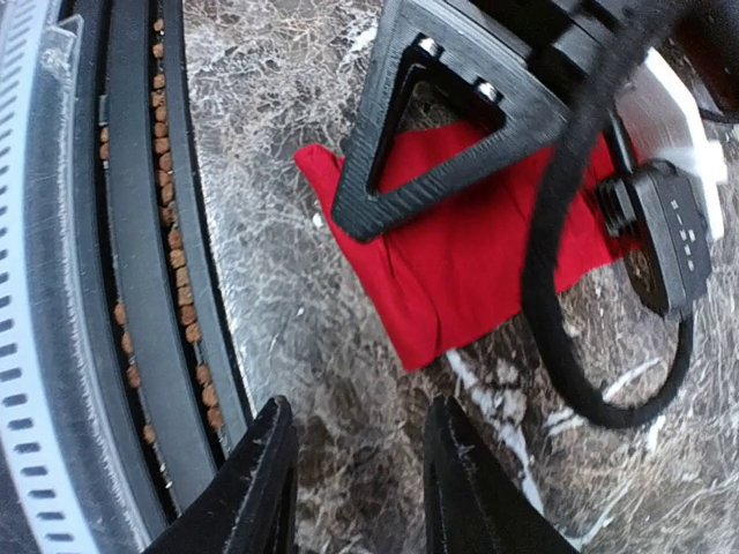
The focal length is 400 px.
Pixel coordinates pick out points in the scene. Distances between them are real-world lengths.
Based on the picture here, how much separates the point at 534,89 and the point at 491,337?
3.58 inches

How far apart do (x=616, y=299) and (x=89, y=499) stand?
0.792 feet

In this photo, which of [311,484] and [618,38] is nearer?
[618,38]

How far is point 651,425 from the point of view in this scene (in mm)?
144

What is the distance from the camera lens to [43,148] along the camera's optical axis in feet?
0.45

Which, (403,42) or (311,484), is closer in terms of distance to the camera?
(403,42)

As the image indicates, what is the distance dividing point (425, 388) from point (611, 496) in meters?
0.11

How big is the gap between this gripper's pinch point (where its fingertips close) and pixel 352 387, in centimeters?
5.9

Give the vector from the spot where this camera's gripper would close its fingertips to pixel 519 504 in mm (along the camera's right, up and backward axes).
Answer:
(21, -1, 36)

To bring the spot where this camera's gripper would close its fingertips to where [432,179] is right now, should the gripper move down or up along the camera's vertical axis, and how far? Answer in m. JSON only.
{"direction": "up", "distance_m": 0.059}

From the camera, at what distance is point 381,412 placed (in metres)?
0.14

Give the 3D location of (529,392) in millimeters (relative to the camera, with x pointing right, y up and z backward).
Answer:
(68, -46, -142)

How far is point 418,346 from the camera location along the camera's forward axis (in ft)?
0.44

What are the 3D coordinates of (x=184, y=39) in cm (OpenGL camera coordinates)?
(-8.3, 11.4, -15.3)

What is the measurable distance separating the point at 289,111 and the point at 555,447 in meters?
0.18

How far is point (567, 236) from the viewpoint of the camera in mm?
142

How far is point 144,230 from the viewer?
0.14 meters

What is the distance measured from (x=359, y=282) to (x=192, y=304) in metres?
0.07

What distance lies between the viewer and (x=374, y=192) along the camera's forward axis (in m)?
0.13

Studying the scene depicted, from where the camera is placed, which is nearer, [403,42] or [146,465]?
[403,42]

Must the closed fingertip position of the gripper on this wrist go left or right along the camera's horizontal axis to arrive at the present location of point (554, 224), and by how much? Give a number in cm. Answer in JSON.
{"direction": "right", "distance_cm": 3.2}

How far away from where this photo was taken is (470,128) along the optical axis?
0.15 metres

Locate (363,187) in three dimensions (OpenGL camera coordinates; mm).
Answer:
(2, 29, -124)

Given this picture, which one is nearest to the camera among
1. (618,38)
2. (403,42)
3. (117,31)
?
(618,38)

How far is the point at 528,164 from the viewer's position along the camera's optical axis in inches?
5.62

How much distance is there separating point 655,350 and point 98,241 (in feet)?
0.83

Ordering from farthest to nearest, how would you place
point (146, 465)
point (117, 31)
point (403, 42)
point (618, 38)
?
point (117, 31)
point (146, 465)
point (403, 42)
point (618, 38)
